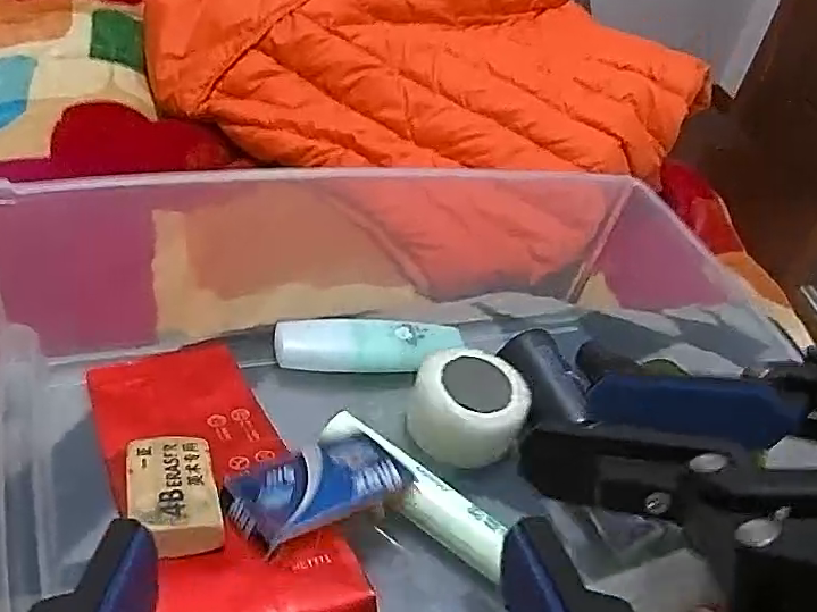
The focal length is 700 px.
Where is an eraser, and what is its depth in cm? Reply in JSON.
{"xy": [177, 492], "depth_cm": 17.6}
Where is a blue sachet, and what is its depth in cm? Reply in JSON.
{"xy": [314, 492], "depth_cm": 18.5}
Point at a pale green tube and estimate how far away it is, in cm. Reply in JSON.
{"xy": [451, 514], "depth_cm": 20.6}
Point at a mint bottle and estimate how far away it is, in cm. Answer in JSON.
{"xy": [366, 344], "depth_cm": 25.4}
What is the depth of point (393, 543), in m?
0.214
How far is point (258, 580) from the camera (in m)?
0.166
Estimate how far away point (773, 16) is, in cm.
184.1
